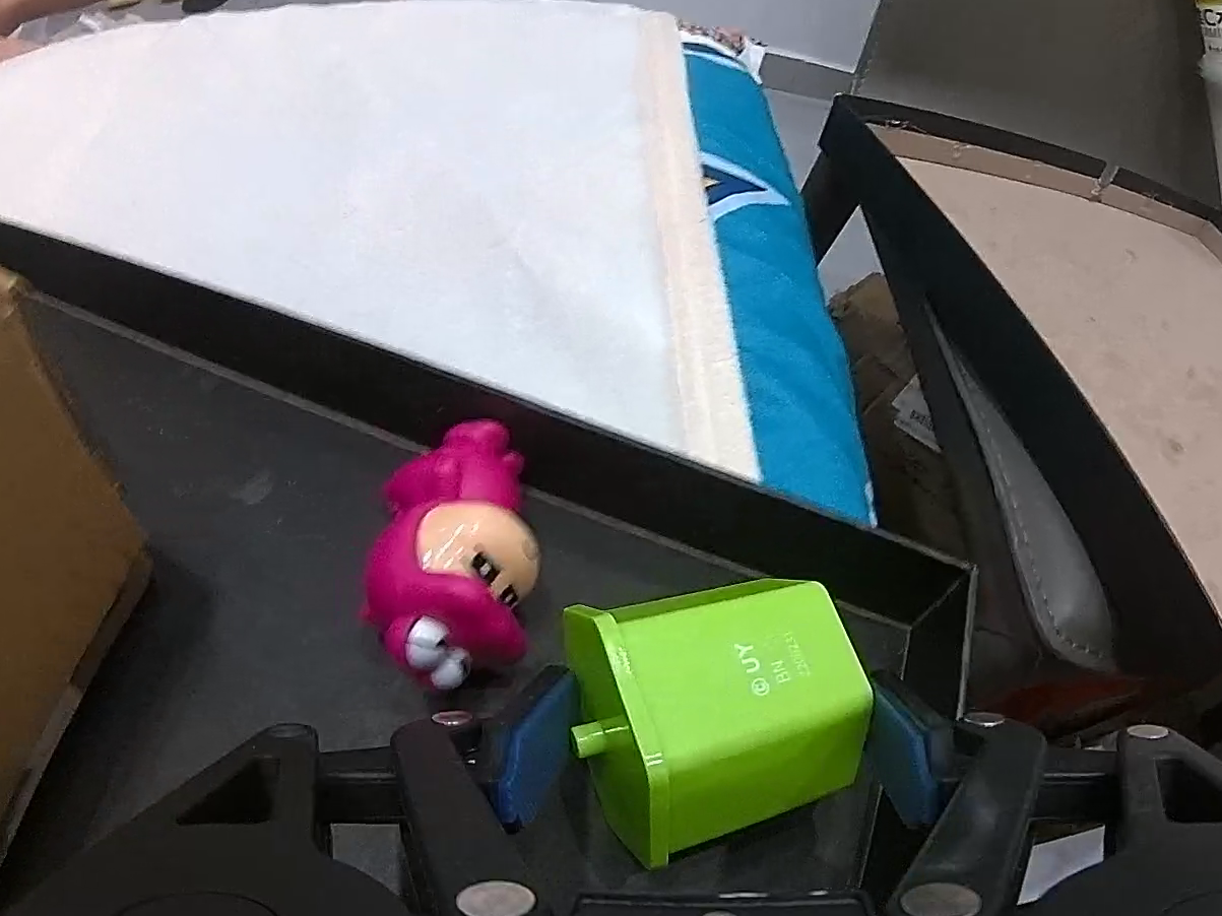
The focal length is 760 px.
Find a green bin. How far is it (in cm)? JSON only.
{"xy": [725, 706], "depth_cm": 12.0}
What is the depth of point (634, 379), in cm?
22.9
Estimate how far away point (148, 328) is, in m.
0.192
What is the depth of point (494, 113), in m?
0.297
